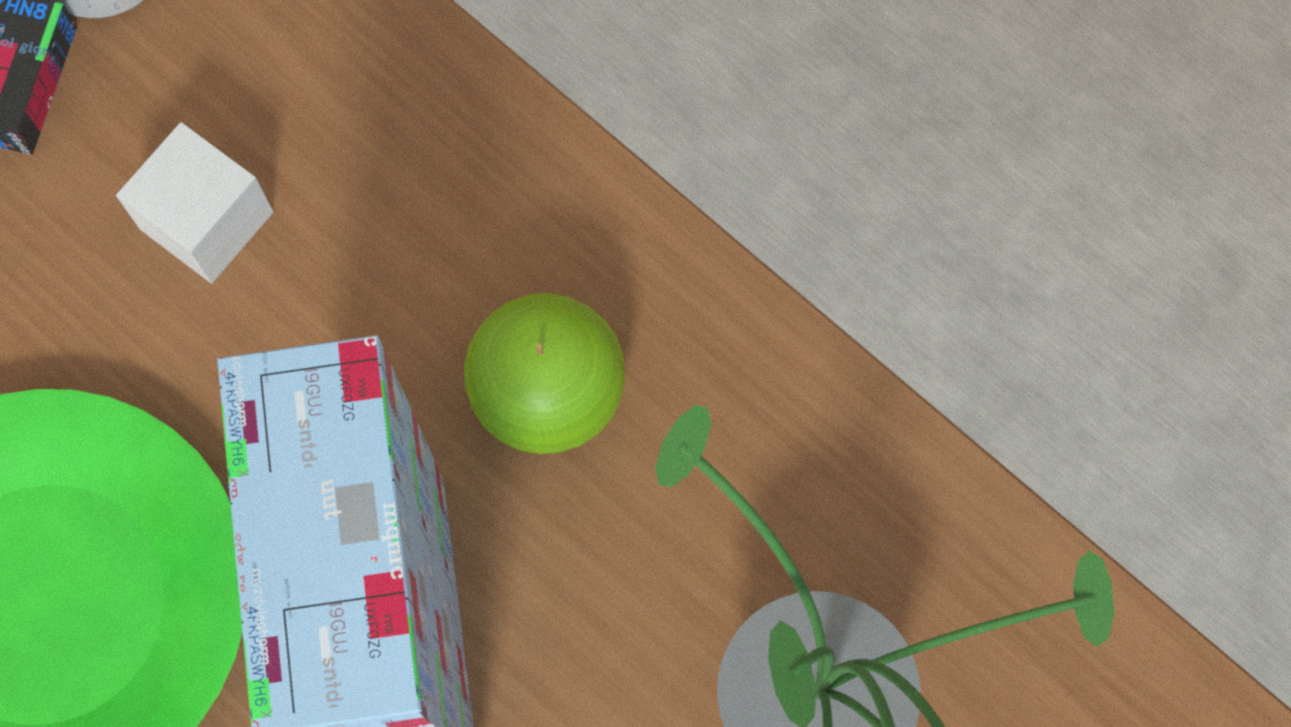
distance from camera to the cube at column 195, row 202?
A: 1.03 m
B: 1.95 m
A
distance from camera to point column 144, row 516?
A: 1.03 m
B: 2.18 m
A
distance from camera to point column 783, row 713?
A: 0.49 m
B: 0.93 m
B
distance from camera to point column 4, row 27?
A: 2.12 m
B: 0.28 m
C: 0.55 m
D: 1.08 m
D
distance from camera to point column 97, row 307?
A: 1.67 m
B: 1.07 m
B
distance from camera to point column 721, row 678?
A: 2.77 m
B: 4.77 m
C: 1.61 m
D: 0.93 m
D
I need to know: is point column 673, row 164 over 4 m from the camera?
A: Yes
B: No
B
